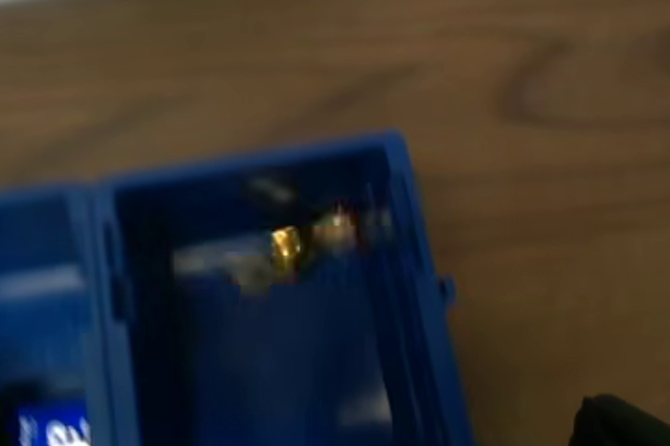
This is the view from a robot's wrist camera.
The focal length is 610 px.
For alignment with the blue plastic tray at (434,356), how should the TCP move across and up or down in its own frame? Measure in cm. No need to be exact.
right 4, down 5

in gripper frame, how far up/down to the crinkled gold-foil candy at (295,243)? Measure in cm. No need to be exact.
down 6

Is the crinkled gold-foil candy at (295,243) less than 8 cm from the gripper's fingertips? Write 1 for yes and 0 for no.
0

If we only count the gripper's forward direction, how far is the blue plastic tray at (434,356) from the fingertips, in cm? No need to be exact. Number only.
6

